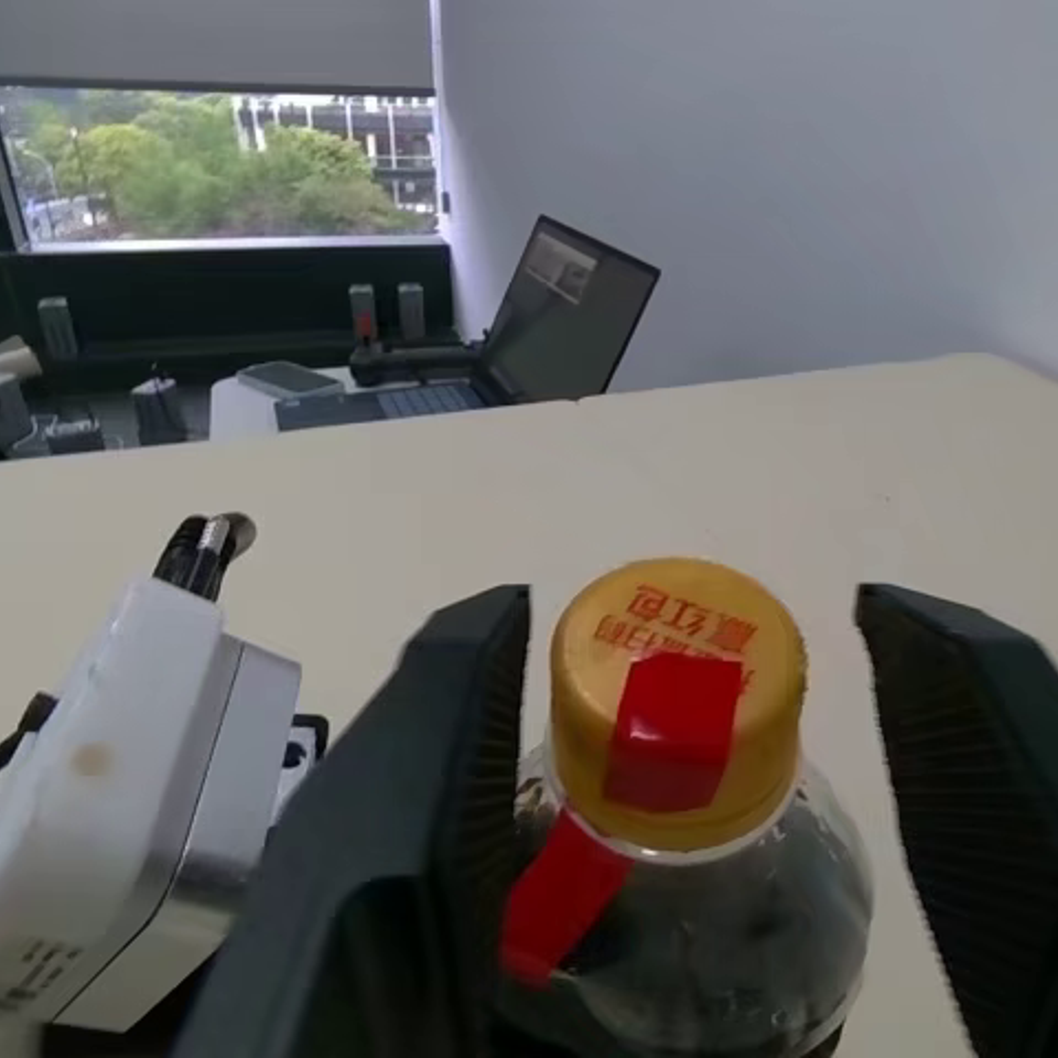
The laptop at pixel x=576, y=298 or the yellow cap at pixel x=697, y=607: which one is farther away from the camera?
the laptop
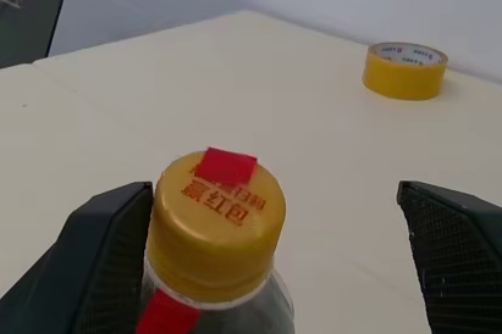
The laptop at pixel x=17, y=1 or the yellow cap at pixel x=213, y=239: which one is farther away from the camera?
the laptop
